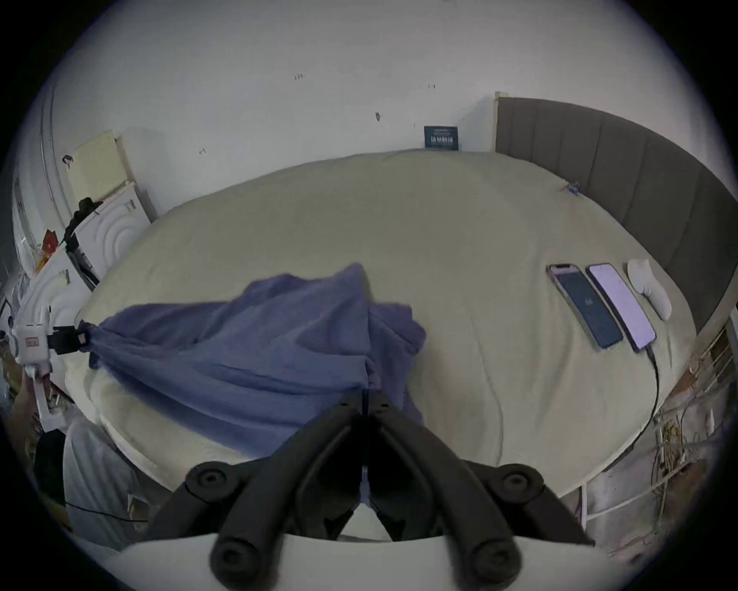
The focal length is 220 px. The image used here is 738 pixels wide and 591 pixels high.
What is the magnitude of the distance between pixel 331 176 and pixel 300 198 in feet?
0.630

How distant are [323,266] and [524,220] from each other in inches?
14.48

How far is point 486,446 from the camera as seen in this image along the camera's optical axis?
0.448 feet

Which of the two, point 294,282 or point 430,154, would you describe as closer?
point 294,282

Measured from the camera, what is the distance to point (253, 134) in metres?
0.813

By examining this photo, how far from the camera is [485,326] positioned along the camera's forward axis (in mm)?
206

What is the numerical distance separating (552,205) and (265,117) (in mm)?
1218

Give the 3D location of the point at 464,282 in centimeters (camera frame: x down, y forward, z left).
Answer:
(-1.6, 24.9, -11.5)

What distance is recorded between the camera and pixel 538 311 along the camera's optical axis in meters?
0.204

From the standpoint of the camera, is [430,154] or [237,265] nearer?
[237,265]

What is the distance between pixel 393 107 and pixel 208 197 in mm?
1042

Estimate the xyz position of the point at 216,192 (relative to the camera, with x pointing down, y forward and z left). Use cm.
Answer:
(-59.0, 95.3, 86.9)

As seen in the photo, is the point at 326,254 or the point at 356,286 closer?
the point at 356,286

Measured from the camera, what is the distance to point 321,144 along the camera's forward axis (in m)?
0.902

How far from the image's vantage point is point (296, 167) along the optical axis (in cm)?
90.9

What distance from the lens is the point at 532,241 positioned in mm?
284

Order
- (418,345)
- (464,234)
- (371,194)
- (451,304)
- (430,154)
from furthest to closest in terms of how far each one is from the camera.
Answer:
(430,154) > (371,194) > (464,234) > (451,304) > (418,345)

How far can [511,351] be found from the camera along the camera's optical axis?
183 mm

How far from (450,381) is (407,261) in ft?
0.533

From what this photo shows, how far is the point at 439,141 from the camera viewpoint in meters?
0.890

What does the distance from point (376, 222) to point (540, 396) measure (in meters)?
0.337

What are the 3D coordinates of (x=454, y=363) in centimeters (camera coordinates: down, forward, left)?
(6.3, 18.7, -8.0)

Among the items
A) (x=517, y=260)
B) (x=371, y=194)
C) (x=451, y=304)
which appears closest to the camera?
(x=451, y=304)
